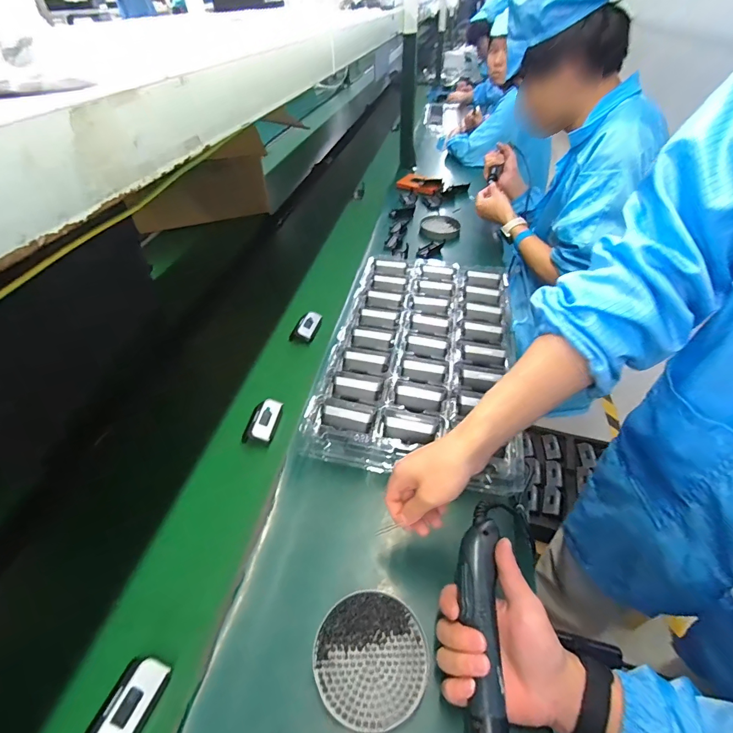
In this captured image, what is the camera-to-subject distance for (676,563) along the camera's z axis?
1.445 ft

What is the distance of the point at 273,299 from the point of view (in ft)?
4.28

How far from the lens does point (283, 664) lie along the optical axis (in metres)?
0.40

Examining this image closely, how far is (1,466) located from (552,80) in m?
1.18

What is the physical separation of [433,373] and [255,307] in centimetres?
85.9

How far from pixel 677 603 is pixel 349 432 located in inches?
17.47

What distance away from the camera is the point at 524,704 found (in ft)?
1.17

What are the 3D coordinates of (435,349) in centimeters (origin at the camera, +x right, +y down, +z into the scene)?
(11.4, -2.8, 64.7)

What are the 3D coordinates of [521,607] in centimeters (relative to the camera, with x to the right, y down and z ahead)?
(14.7, 22.9, 37.2)

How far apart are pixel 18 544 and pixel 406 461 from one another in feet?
1.75

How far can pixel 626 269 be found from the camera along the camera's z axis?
0.33 metres

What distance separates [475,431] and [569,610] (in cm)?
66.1

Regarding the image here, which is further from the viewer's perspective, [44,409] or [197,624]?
[44,409]

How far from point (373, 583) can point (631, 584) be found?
0.35 meters

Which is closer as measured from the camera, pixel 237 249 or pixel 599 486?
pixel 599 486

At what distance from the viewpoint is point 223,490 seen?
1.773ft

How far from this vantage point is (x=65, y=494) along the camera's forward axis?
59.7 centimetres

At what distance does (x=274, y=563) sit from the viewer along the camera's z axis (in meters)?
0.45

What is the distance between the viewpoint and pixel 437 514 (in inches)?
16.76

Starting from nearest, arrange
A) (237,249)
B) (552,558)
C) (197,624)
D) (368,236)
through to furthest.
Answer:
(197,624) < (552,558) < (368,236) < (237,249)

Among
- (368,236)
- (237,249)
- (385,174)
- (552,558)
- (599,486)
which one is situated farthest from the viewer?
(385,174)

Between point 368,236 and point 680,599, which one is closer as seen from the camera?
point 680,599

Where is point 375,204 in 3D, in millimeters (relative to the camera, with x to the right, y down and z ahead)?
(27, -513, 1244)
